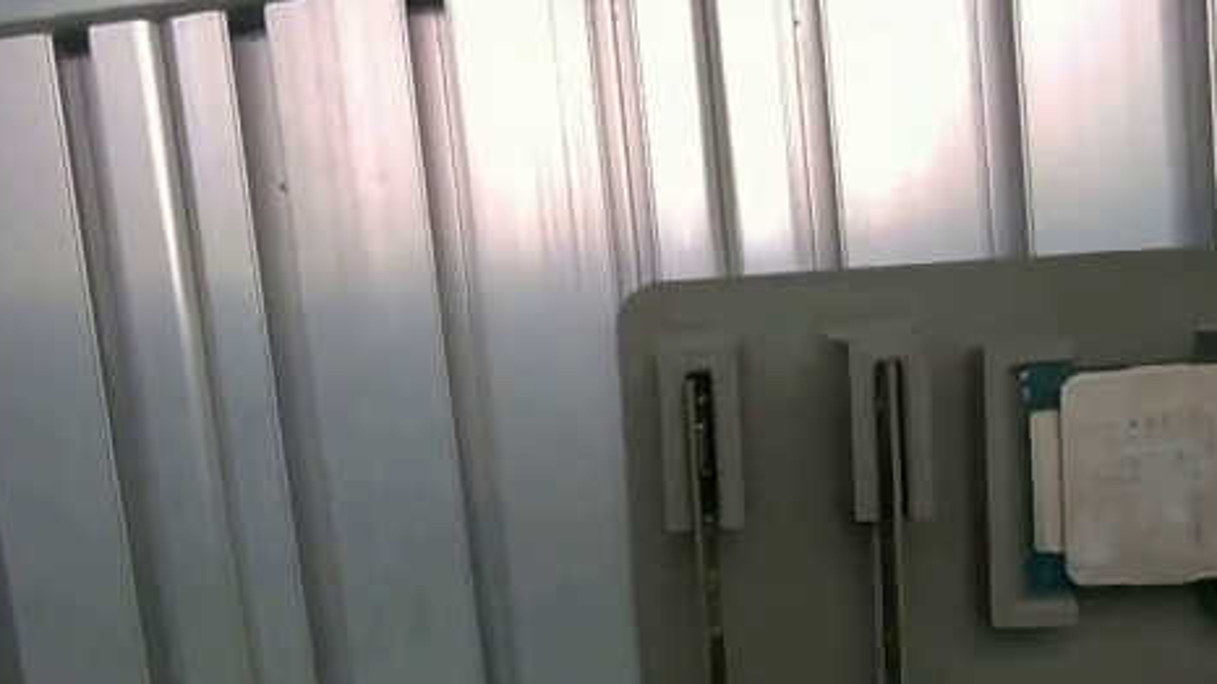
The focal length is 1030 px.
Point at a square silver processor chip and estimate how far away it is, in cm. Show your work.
Location: (1171, 447)
Edge pixels: (1167, 365), (1176, 582)
Size in the image = √((1176 − 1167)² + (582 − 365)²) = 217 px
Real size ≈ 4.3 cm
Distance = focal length × real size / size in the image = 1030 × 4.3 / 217 = 20.4 cm
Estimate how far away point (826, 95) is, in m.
0.219
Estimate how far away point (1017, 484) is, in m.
0.206
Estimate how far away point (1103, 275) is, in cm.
21.1
